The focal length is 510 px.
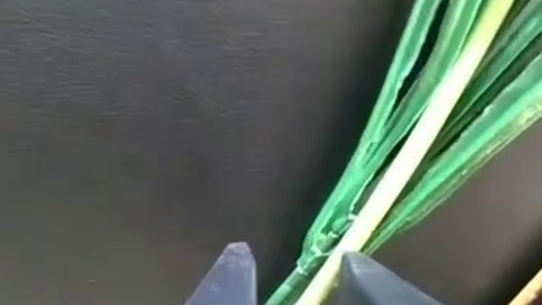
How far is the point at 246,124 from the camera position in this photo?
118mm

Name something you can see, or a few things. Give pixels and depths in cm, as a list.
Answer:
- green stem (397, 172): 11.4 cm

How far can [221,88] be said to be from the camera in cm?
11.5

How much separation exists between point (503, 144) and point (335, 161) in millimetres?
39

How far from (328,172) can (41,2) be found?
0.239 ft

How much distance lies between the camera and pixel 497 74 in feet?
0.368

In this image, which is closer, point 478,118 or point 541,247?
point 478,118

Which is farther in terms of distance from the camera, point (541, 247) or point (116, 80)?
point (541, 247)

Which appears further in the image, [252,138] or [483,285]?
[483,285]

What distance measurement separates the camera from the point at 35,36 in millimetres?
103

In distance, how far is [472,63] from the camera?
109 mm

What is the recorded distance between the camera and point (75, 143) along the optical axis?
0.111 m

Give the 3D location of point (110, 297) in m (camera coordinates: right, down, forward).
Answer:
(-0.040, 0.036, 0.125)

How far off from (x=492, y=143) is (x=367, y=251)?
0.038m

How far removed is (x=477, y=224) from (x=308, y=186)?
0.049m

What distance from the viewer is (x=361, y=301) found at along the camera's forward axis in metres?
0.083

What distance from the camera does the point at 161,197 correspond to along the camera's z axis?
0.120 m

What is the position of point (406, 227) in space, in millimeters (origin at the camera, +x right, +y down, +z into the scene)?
(34, 19, 124)
